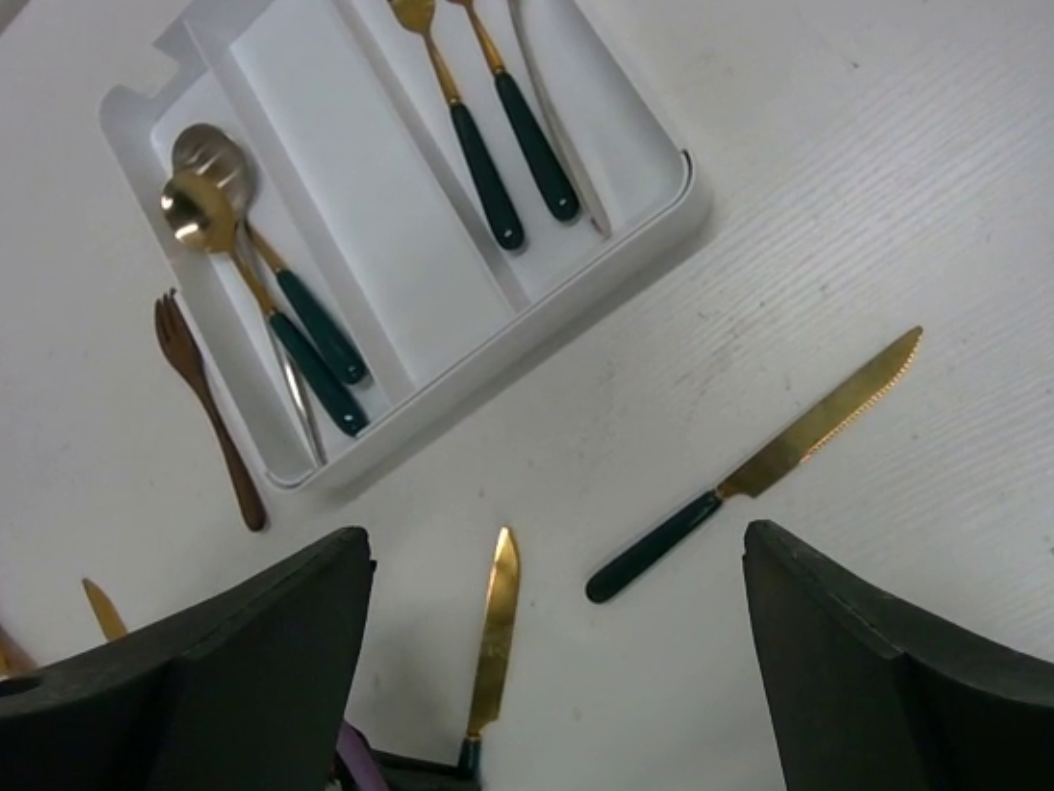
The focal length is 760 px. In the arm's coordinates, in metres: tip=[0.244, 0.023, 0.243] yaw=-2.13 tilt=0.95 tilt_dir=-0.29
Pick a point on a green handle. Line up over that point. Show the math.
Green handle: pixel (658, 543)
Where the gripper would land: (742, 495)
Error right in the picture ≈ -0.040 m
Error up in the picture ≈ -0.023 m
Picture right, in the arm's axes = (cos(yaw), sin(yaw)) = (cos(-2.13), sin(-2.13)) = (-0.531, -0.848)
Picture up, in the arm's axes = (-sin(yaw), cos(yaw)) = (0.848, -0.531)
Move = error right · picture right + error up · picture up = -0.040 · (-0.531, -0.848) + (-0.023) · (0.848, -0.531) = (0.002, 0.046) m
New position = tip + move = (0.244, 0.023) + (0.002, 0.046) = (0.246, 0.069) m
Length of the move = √(0.002² + 0.046²) = 0.046 m
Lined up already (within 0.02 m)? 0.046 ≥ 0.02, so no
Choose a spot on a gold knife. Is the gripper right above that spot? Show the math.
Gold knife: pixel (883, 370)
Where the gripper would land: (742, 495)
Error right in the picture ≈ 0.063 m
Error up in the picture ≈ 0.055 m
Picture right, in the arm's axes = (cos(yaw), sin(yaw)) = (cos(-2.13), sin(-2.13)) = (-0.531, -0.848)
Picture up, in the arm's axes = (-sin(yaw), cos(yaw)) = (0.848, -0.531)
Move = error right · picture right + error up · picture up = 0.063 · (-0.531, -0.848) + 0.055 · (0.848, -0.531) = (0.013, -0.083) m
New position = tip + move = (0.244, 0.023) + (0.013, -0.083) = (0.257, -0.060) m
Length of the move = √(0.013² + (-0.083)²) = 0.084 m
Lined up (within 0.02 m)? 0.084 ≥ 0.02, so no
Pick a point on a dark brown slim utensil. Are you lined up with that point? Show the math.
Dark brown slim utensil: pixel (175, 335)
Where the gripper would land: (742, 495)
Error right in the picture ≈ -0.340 m
Error up in the picture ≈ 0.097 m
Picture right, in the arm's axes = (cos(yaw), sin(yaw)) = (cos(-2.13), sin(-2.13)) = (-0.531, -0.848)
Picture up, in the arm's axes = (-sin(yaw), cos(yaw)) = (0.848, -0.531)
Move = error right · picture right + error up · picture up = -0.340 · (-0.531, -0.848) + 0.097 · (0.848, -0.531) = (0.263, 0.237) m
New position = tip + move = (0.244, 0.023) + (0.263, 0.237) = (0.507, 0.260) m
Length of the move = √(0.263² + 0.237²) = 0.354 m
Lined up (within 0.02 m)? 0.354 ≥ 0.02, so no
